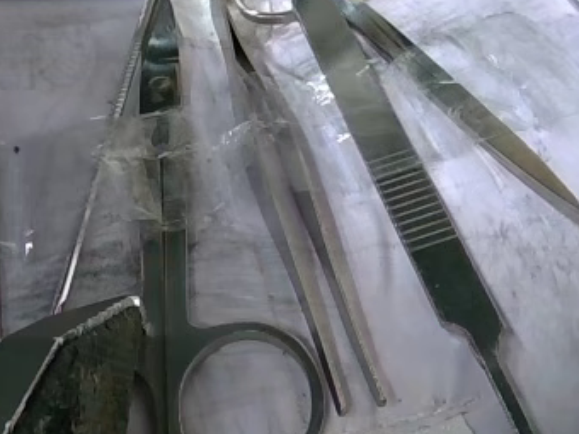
- What's the depth to pixel (196,327)?
- Estimated at 10.6cm.
- Depth check: which is nearer the camera, pixel (421,48) or pixel (210,348)?
- Pixel (210,348) is closest.
- Answer this for the image: pixel (390,14) closer to the camera than pixel (513,201)? Yes or no?
- no
